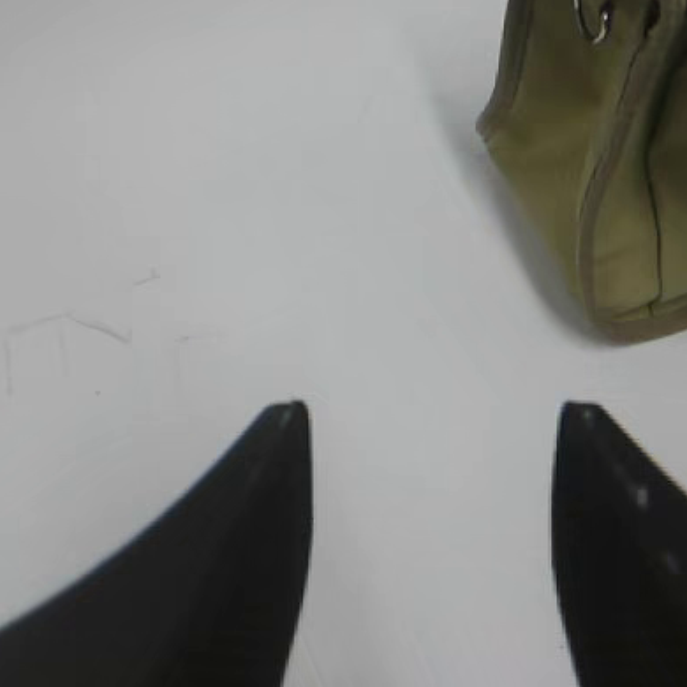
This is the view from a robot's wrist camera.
Going 10 cm along the direction the fingers point: short of the bag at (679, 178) still? yes
Determine the left-right offset of the bag from the fingertips. Looks like 11.2 cm right.
